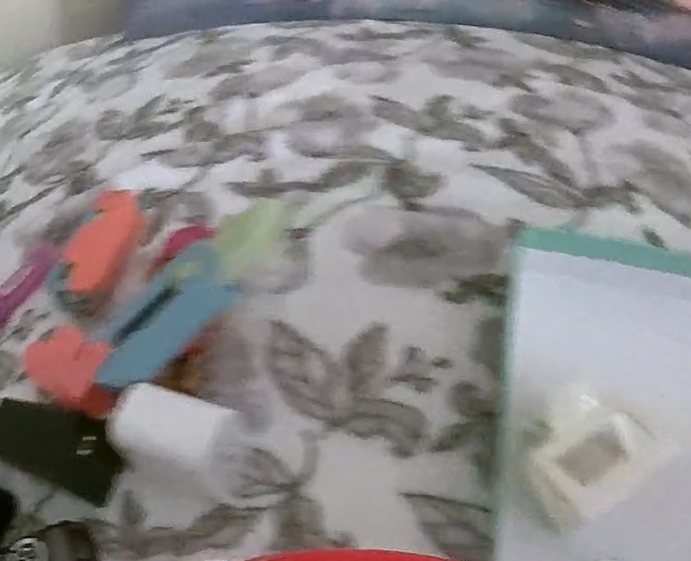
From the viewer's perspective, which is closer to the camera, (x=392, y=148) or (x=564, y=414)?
(x=564, y=414)

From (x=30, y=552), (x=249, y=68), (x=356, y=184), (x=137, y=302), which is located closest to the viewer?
(x=30, y=552)

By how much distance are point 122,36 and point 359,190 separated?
1.202 feet

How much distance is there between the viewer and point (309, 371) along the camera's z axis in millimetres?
235

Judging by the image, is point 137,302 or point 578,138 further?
point 578,138

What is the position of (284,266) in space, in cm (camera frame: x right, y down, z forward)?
(-3.0, -0.8, 27.2)

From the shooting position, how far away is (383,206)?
0.29 m

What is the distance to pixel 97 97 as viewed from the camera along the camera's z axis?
1.357ft

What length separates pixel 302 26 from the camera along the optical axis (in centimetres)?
44.3

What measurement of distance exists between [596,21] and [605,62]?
0.04 m

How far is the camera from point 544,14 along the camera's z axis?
0.41m

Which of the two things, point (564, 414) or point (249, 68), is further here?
point (249, 68)

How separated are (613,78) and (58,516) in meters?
0.46

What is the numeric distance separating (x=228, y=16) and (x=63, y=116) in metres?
0.17

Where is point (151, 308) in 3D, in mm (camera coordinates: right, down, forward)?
(-80, 8, 217)

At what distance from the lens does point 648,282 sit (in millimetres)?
239

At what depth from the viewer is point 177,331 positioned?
0.20 meters

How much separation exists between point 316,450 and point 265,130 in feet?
0.71

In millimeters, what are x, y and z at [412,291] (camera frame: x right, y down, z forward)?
(31, 5, 257)

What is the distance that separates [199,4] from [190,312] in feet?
1.22

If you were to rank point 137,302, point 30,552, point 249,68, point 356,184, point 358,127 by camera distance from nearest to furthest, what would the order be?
point 30,552, point 137,302, point 356,184, point 358,127, point 249,68

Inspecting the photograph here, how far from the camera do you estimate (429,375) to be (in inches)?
9.04

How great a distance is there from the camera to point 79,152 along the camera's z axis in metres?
0.36
